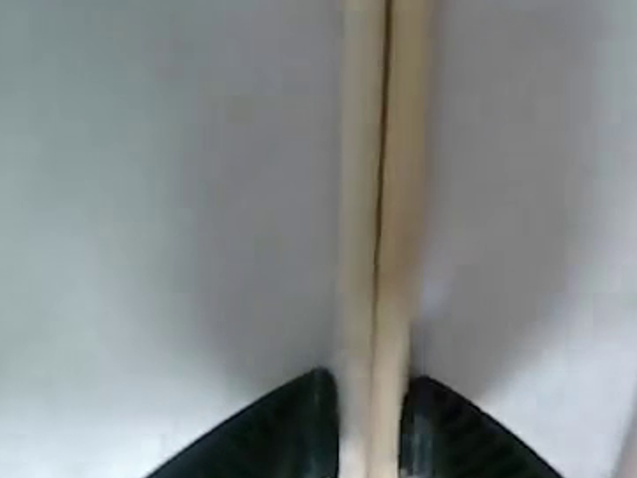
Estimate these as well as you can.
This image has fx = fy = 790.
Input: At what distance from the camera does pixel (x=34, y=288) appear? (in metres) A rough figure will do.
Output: 0.13
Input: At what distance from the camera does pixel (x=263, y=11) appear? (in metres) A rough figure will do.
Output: 0.11
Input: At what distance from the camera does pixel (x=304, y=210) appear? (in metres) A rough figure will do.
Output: 0.12
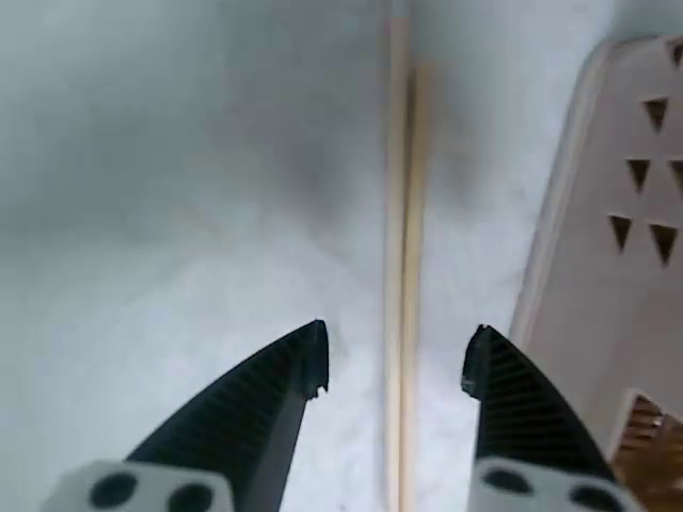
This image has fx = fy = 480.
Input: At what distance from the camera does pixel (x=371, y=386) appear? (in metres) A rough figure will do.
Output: 0.17
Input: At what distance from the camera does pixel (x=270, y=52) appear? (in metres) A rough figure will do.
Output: 0.15
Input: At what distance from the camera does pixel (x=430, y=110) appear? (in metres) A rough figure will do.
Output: 0.15
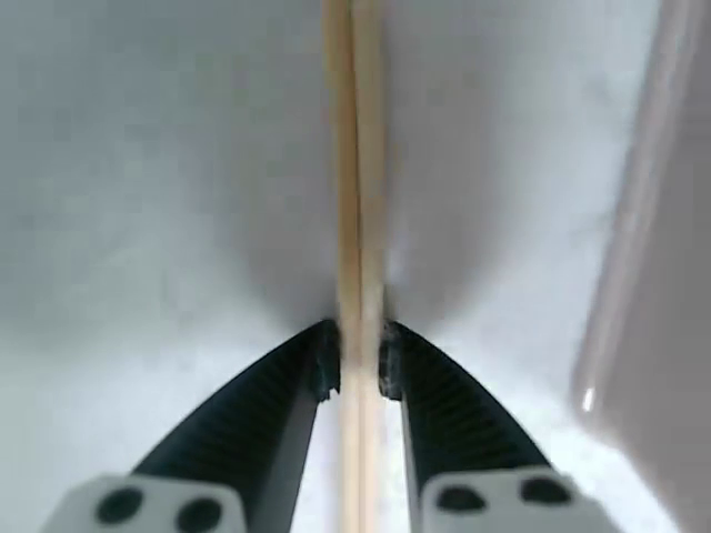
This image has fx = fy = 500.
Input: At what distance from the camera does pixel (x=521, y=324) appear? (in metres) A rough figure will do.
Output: 0.14
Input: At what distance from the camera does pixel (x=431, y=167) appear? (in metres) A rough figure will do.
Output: 0.12
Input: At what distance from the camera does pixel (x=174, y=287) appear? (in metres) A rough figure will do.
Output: 0.13
